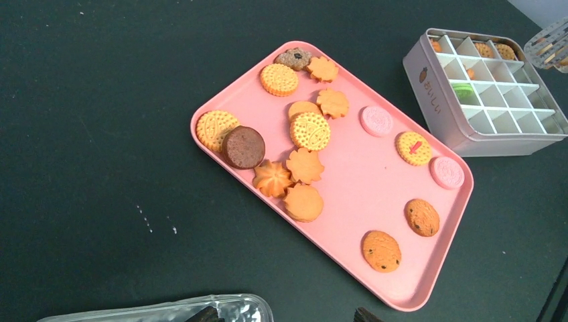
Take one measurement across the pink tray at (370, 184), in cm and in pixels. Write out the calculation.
Actual span: about 30.7 cm
Endpoints: (240, 77), (447, 250)
Span in the image = sqrt((447 - 240)^2 + (250 - 77)^2) = 270 px
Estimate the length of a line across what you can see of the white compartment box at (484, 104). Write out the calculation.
Actual span: about 21.7 cm
Endpoints: (436, 28), (517, 155)
Span in the image = sqrt((517 - 436)^2 + (155 - 28)^2) = 151 px
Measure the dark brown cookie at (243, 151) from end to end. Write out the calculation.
Actual span: about 4.3 cm
Endpoints: (243, 126), (243, 168)
Span in the image = 168 - 126 = 42 px
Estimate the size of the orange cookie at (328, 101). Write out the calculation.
Actual span: about 4.2 cm
Endpoints: (317, 98), (348, 109)
Span in the image = sqrt((348 - 317)^2 + (109 - 98)^2) = 33 px
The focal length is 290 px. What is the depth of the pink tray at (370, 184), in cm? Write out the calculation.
Distance = focal length * actual span / span in the image = 290 * 30.7 / 270 = 33.0 cm
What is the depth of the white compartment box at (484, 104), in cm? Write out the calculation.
Distance = focal length * actual span / span in the image = 290 * 21.7 / 151 = 41.7 cm
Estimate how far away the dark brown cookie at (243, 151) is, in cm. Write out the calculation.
Distance = focal length * actual span / span in the image = 290 * 4.3 / 42 = 29.7 cm
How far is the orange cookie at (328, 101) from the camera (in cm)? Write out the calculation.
Distance = focal length * actual span / span in the image = 290 * 4.2 / 33 = 36.9 cm
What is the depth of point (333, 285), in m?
0.279
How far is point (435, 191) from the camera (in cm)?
35.6
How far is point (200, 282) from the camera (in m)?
0.253
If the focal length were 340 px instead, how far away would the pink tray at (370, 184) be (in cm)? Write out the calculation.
Distance = focal length * actual span / span in the image = 340 * 30.7 / 270 = 38.7 cm
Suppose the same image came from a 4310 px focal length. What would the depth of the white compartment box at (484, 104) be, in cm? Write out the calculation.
Distance = focal length * actual span / span in the image = 4310 * 21.7 / 151 = 619.4 cm
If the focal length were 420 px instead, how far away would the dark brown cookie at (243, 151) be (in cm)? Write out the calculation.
Distance = focal length * actual span / span in the image = 420 * 4.3 / 42 = 43.0 cm
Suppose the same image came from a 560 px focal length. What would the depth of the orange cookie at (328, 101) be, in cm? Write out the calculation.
Distance = focal length * actual span / span in the image = 560 * 4.2 / 33 = 71.3 cm
